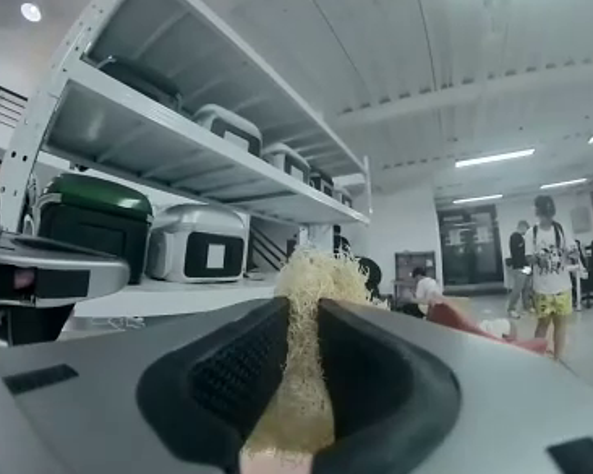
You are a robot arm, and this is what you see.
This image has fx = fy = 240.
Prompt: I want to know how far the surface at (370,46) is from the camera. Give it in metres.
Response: 1.654 metres.

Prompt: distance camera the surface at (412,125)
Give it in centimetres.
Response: The camera is 284.8 centimetres from the surface at (412,125).

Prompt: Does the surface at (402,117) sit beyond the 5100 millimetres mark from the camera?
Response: no

